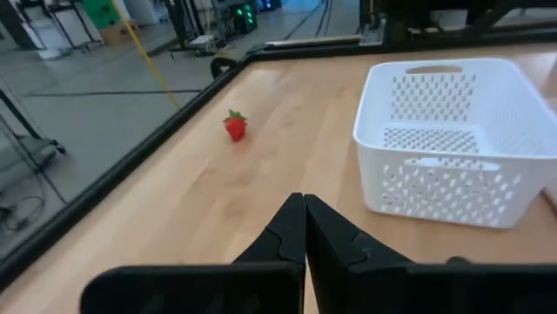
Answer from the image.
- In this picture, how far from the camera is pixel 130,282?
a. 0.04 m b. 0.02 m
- a
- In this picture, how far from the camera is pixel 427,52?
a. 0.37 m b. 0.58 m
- b
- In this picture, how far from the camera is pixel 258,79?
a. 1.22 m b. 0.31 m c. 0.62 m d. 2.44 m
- c
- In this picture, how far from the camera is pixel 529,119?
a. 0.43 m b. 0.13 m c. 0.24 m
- c
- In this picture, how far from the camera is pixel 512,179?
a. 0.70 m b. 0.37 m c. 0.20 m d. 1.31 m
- c
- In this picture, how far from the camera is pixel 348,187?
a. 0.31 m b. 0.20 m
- a
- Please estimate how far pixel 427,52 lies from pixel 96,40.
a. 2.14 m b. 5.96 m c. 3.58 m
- b
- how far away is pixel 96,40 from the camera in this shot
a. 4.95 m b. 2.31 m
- a
